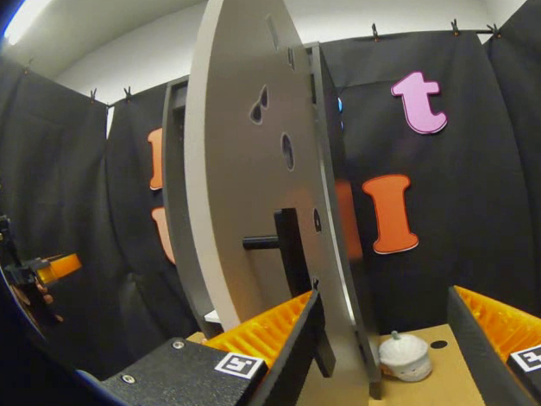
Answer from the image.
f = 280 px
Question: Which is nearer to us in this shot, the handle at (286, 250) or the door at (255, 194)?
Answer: The handle is closest.

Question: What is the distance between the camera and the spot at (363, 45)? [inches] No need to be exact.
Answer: Roughly 39 inches.

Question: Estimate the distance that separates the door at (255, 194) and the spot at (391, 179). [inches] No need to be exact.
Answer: It comes to 34 inches.

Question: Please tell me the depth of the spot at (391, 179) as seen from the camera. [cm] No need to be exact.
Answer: 93 centimeters from the camera.

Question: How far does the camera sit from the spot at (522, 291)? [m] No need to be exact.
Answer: It's about 0.68 meters away.

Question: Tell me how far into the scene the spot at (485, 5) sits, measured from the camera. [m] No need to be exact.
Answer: It's 1.07 meters away.

